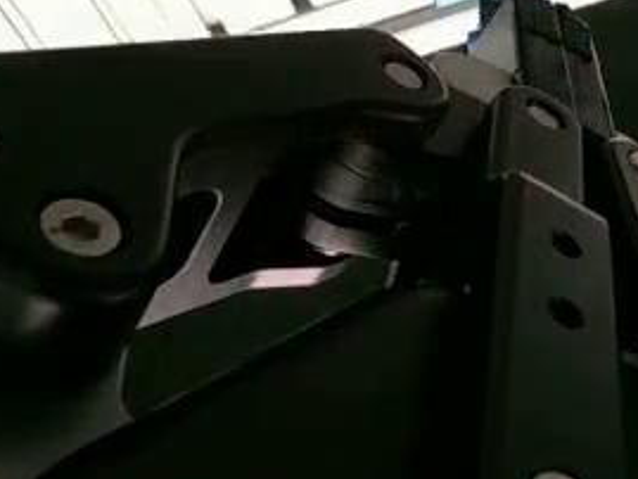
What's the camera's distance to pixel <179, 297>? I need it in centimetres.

10.1 cm.

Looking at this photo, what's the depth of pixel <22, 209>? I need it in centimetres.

7.6 cm.

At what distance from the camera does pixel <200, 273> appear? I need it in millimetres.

102 mm.

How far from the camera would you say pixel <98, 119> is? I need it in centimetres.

8.7 cm.

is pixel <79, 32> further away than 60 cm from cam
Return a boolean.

False

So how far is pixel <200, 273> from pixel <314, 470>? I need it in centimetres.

3.5 cm.

